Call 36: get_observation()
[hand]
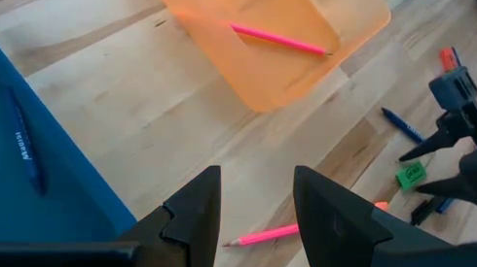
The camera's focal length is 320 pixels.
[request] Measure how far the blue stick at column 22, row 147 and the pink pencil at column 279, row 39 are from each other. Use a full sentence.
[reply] Taking depth into account, the blue stick at column 22, row 147 and the pink pencil at column 279, row 39 are 26.8 cm apart.
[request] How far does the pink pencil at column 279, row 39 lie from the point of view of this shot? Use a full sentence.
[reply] The camera depth at the pink pencil at column 279, row 39 is 35.2 cm.
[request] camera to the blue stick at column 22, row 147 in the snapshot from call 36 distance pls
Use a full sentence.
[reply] The distance between the lens and the blue stick at column 22, row 147 in the snapshot from call 36 is 23.6 cm.
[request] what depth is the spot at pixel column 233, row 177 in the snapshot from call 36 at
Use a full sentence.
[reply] The camera is separated from the spot at pixel column 233, row 177 in the snapshot from call 36 by 29.9 cm.
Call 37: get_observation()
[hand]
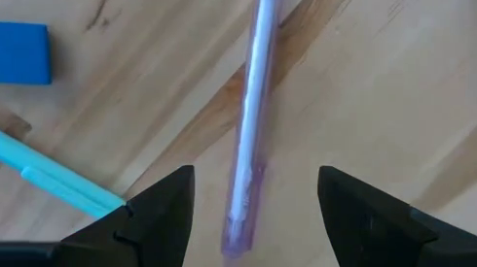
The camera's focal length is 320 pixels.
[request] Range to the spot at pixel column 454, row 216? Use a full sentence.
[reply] The depth of the spot at pixel column 454, row 216 is 15.2 cm.
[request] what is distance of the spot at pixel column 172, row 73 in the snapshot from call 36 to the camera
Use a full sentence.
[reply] The distance from the camera to the spot at pixel column 172, row 73 in the snapshot from call 36 is 30.4 cm.
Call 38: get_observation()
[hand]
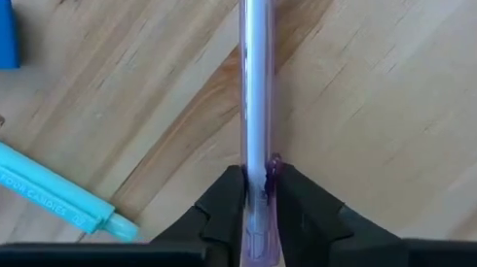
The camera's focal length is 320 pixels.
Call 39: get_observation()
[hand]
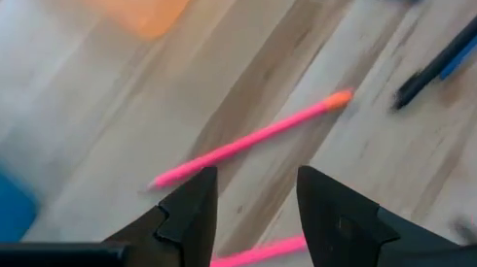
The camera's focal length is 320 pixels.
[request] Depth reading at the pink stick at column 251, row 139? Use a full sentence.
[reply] The pink stick at column 251, row 139 has a depth from the camera of 26.2 cm.
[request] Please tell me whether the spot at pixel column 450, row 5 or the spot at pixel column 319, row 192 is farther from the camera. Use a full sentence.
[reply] Of the two, the spot at pixel column 450, row 5 and the spot at pixel column 319, row 192, the farther is the spot at pixel column 450, row 5.
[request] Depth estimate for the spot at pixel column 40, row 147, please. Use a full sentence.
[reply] The image puts the spot at pixel column 40, row 147 at a depth of 26.4 cm.
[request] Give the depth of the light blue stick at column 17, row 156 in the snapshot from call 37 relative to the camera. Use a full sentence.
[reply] The light blue stick at column 17, row 156 in the snapshot from call 37 is at a depth of 11.8 cm.
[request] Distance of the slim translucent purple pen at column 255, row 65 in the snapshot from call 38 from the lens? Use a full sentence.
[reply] The estimated depth of the slim translucent purple pen at column 255, row 65 in the snapshot from call 38 from the camera is 9.0 cm.
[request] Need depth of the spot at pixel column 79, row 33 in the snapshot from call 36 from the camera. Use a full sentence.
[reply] Seen from the camera, the spot at pixel column 79, row 33 in the snapshot from call 36 lies at a depth of 28.1 cm.
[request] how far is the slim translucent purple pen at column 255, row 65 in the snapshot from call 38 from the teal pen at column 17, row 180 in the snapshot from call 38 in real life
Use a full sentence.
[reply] Measured in 3D, the distance from the teal pen at column 17, row 180 in the snapshot from call 38 to the slim translucent purple pen at column 255, row 65 in the snapshot from call 38 is 8.3 cm.
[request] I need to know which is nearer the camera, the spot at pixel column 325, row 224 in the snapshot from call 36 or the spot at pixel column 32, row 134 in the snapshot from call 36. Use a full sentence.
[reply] Of the spot at pixel column 325, row 224 in the snapshot from call 36 and the spot at pixel column 32, row 134 in the snapshot from call 36, the camera is closer to the spot at pixel column 325, row 224 in the snapshot from call 36.
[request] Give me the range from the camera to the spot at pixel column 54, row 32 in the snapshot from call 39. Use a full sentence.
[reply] The z-distance from the camera to the spot at pixel column 54, row 32 in the snapshot from call 39 is 28.0 cm.
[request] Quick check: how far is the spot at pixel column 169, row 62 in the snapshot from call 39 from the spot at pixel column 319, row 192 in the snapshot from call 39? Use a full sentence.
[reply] In the real scene, the spot at pixel column 169, row 62 in the snapshot from call 39 and the spot at pixel column 319, row 192 in the snapshot from call 39 are separated by 22.3 cm, point to point.
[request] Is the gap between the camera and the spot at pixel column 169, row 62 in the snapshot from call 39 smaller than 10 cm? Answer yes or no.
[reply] No.
